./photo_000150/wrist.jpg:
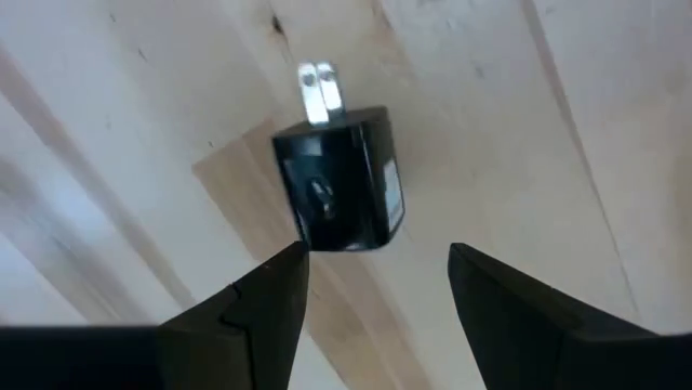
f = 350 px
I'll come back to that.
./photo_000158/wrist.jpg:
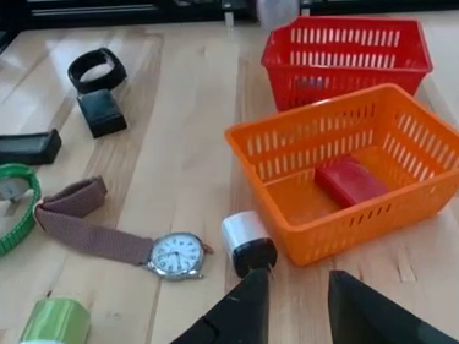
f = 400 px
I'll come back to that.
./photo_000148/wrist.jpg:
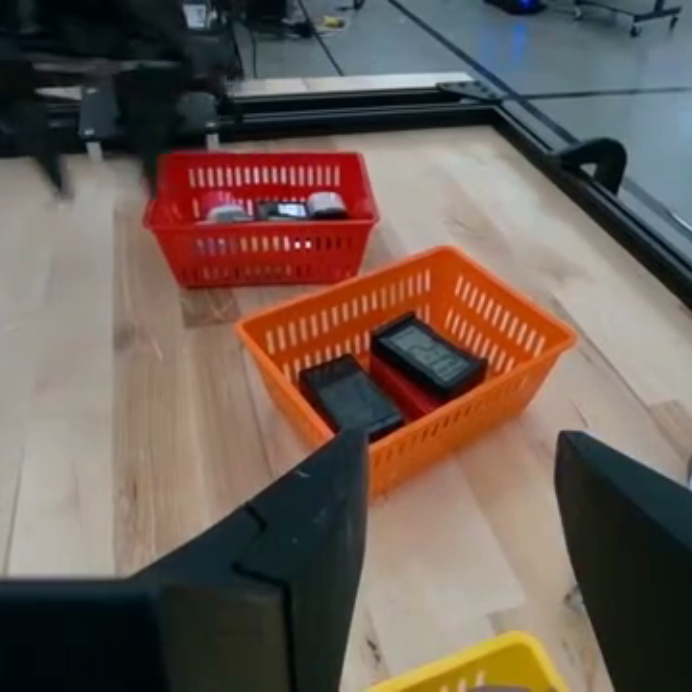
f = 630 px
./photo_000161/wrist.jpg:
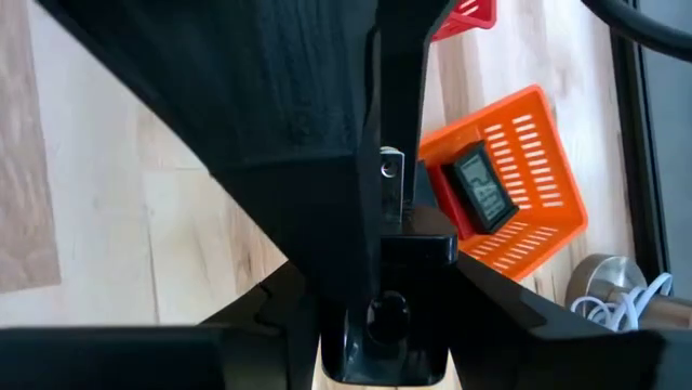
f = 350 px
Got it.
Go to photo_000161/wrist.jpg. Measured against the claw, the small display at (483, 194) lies right.
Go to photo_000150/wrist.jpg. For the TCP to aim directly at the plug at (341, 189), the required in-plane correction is 1.2 cm left and 2.0 cm up.
